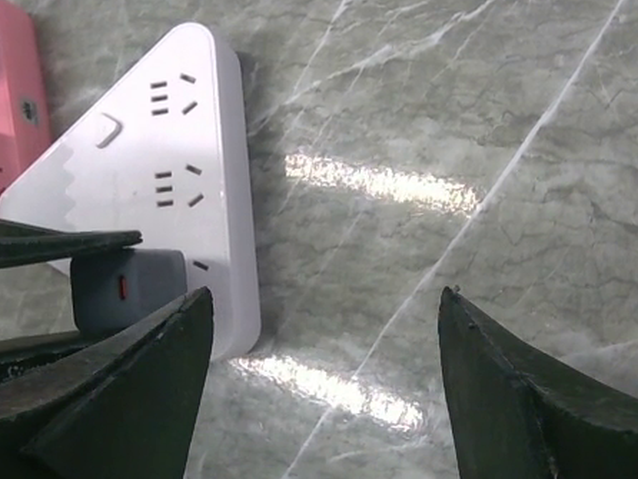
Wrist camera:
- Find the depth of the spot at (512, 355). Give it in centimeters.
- The depth at the spot at (512, 355) is 9.7 centimetres.
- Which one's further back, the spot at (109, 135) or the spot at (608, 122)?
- Seen from the camera, of the spot at (109, 135) and the spot at (608, 122) the further one is the spot at (109, 135).
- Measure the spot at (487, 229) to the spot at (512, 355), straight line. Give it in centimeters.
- The spot at (487, 229) and the spot at (512, 355) are 13.3 centimetres apart.
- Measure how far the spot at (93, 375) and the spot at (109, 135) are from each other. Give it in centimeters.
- Measured point to point, the spot at (93, 375) and the spot at (109, 135) are 18.9 centimetres apart.
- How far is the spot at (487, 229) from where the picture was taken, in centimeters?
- From the lens, the spot at (487, 229) is about 22.3 centimetres away.
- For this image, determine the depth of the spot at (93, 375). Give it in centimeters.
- In this image, the depth of the spot at (93, 375) is roughly 9.0 centimetres.
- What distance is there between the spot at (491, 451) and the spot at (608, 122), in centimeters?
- Measured in 3D, the distance from the spot at (491, 451) to the spot at (608, 122) is 16.2 centimetres.
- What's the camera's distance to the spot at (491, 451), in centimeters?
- The image puts the spot at (491, 451) at a depth of 9.2 centimetres.
